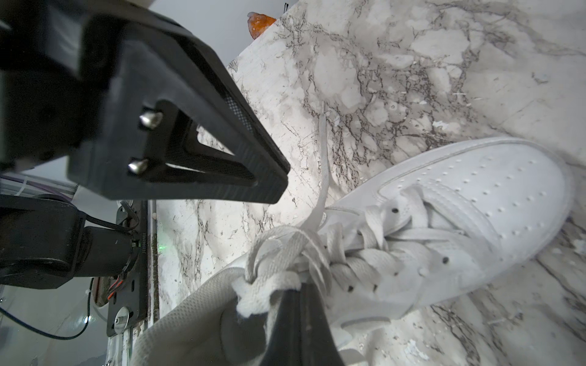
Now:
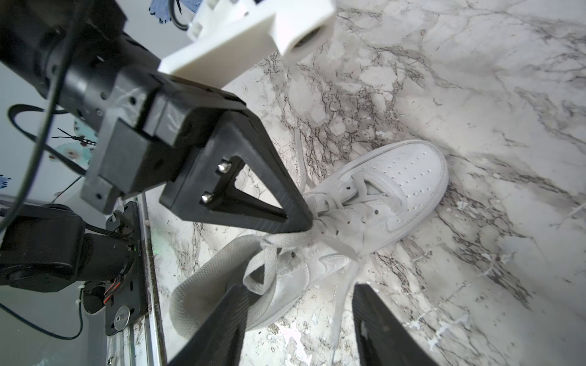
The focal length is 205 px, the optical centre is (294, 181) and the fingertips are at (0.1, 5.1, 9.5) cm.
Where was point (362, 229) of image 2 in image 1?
[418, 285]
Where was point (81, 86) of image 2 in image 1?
out of view
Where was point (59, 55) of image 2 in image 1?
out of view
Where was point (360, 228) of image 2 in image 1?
[414, 283]
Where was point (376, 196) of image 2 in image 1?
[443, 231]
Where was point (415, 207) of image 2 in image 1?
[513, 256]
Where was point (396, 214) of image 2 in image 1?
[481, 267]
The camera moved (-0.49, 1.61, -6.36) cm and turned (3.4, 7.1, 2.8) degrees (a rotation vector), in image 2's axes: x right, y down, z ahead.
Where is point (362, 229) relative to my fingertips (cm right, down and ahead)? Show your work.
In image 1: (418, 285)
Lens distortion: small
Without the rotation = (418, 285) rotated by (-3.4, -7.1, -2.8) degrees = (394, 288)
Shift in y = 288 - 229 = 59 px
Pixels from centre = 288 - 181 = 107 px
Depth = (focal length × move down - pixels from centre × move ahead) / shift = (205 × 1.61 - 107 × (-6.36)) / 59 = (330.05 - (-680.52)) / 59 = 1010.57 / 59 = 17.1 cm
Right of the camera ≈ 5.7 cm
Down from the camera ≈ 3.7 cm
Offset = (right, down, depth) - fingertips = (5.7, 3.7, 17.1) - (0.1, 5.1, 9.5) = (5.6, -1.4, 7.6) cm
Between the fingers? no
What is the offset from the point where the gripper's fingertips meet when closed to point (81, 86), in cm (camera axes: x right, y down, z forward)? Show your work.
In image 1: out of view, so can't triangulate
Estimated depth ≈ 9.2 cm
Right of the camera ≈ -9.6 cm
Down from the camera ≈ -4.0 cm
Offset = (right, down, depth) - fingertips = (-9.6, -4.0, 9.2) - (0.1, 5.1, 9.5) = (-9.7, -9.1, -0.3) cm
Between the fingers? no
